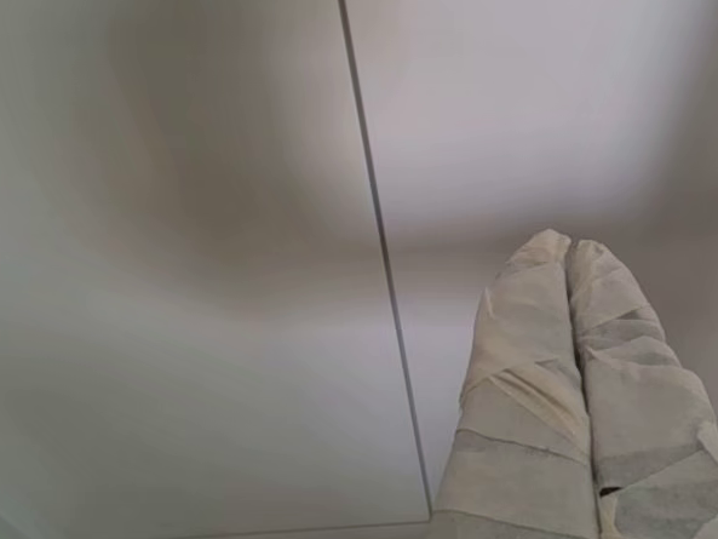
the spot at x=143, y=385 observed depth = 77.7 cm
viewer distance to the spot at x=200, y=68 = 52.3 cm
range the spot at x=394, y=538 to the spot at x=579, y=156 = 65.8 cm
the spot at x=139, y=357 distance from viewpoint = 74.5 cm
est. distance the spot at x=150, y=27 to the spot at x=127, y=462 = 52.8 cm
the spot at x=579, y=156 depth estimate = 55.9 cm
